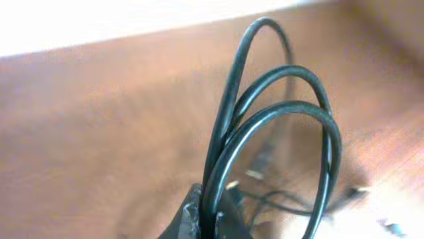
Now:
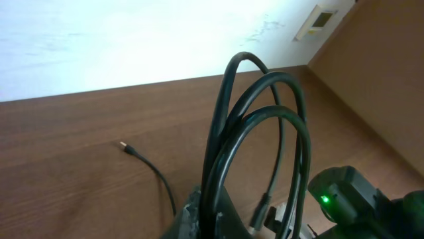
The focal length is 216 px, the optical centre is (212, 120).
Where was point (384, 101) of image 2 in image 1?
out of view
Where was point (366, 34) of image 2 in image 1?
out of view
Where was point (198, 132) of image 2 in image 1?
[208, 84]
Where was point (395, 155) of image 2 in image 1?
out of view
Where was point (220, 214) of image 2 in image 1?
on the gripper
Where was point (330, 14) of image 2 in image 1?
out of view
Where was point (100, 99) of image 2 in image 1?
[76, 47]
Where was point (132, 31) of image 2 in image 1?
out of view
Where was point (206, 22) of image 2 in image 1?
out of view
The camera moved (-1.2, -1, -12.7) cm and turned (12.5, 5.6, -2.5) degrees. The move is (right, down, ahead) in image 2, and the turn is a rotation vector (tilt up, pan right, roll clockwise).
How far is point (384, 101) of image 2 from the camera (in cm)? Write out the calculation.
Same point in image 1: out of view, so can't triangulate
Depth by eye ≈ 79.5 cm
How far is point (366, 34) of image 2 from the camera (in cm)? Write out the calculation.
Same point in image 1: out of view, so can't triangulate
Depth by eye ≈ 79.9 cm
